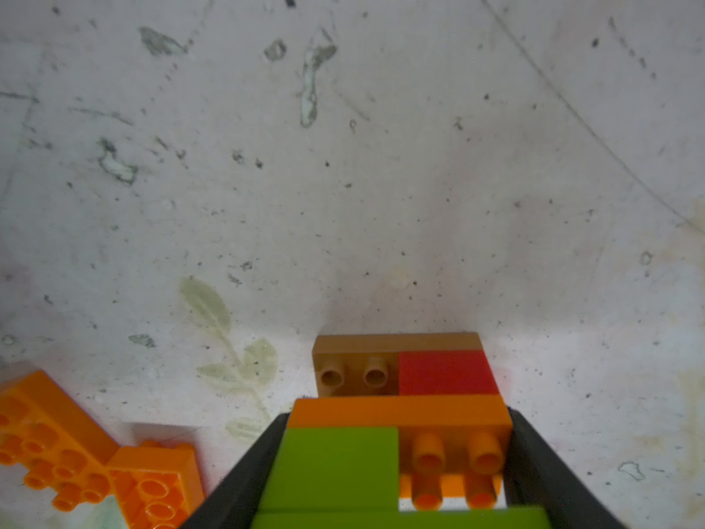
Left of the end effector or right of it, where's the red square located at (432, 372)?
Right
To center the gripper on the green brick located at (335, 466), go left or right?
Left
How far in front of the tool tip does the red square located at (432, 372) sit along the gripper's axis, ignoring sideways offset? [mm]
14 millimeters
